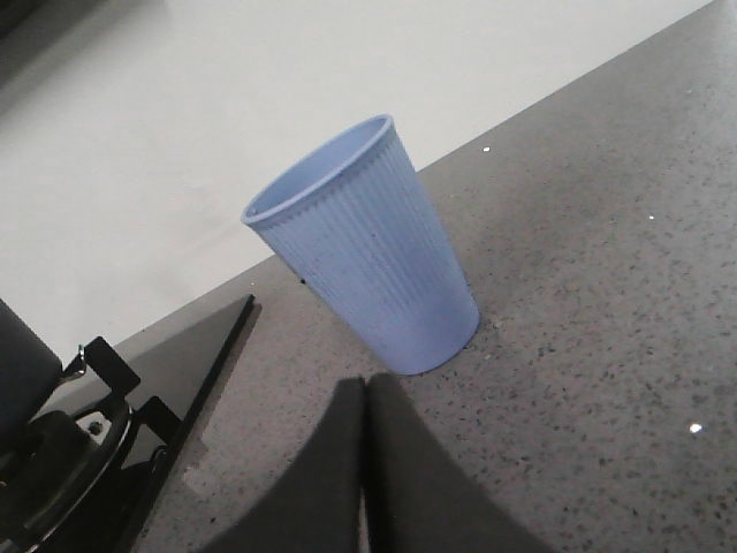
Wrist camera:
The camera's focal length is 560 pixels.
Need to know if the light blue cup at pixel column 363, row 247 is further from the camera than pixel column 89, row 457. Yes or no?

No

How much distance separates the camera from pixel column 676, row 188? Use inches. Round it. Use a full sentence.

The estimated depth of pixel column 676, row 188 from the camera is 11 in.

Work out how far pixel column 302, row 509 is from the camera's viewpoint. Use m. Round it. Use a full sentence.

In camera coordinates, pixel column 302, row 509 has a depth of 0.07 m.

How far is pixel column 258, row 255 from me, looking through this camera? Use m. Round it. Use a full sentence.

Measured from the camera, pixel column 258, row 255 is 0.61 m away.

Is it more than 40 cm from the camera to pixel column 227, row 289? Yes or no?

Yes

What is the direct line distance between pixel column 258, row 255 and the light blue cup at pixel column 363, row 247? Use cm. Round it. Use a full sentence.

The 3D distance between pixel column 258, row 255 and the light blue cup at pixel column 363, row 247 comes to 40 cm.

